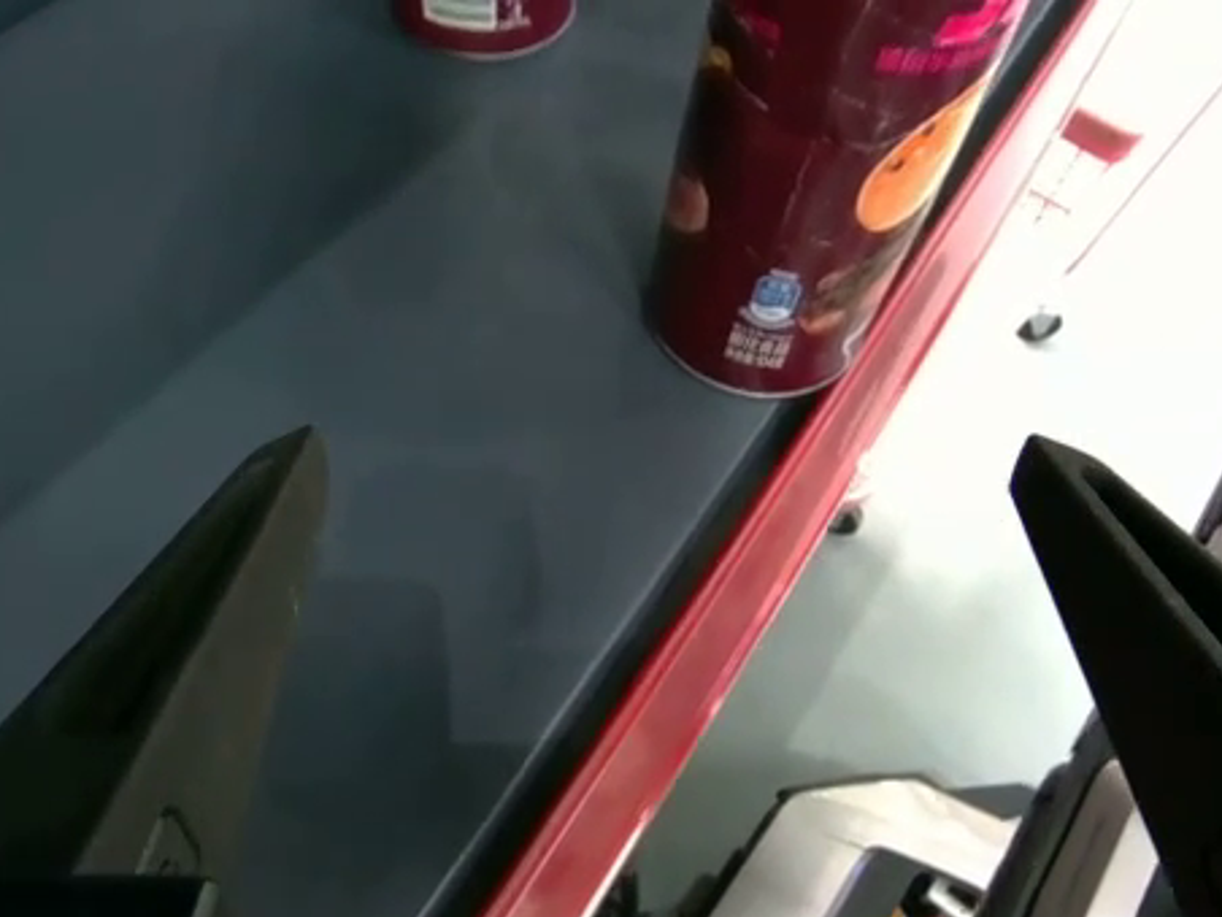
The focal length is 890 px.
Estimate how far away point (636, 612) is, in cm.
22.1
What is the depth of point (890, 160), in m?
0.186
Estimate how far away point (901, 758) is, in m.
1.185
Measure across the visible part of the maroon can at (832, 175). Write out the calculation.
Actual span ≈ 6.0 cm
Endpoints: (689, 111), (923, 217)
Apparent span = √((923 − 689)² + (217 − 111)²) = 257 px
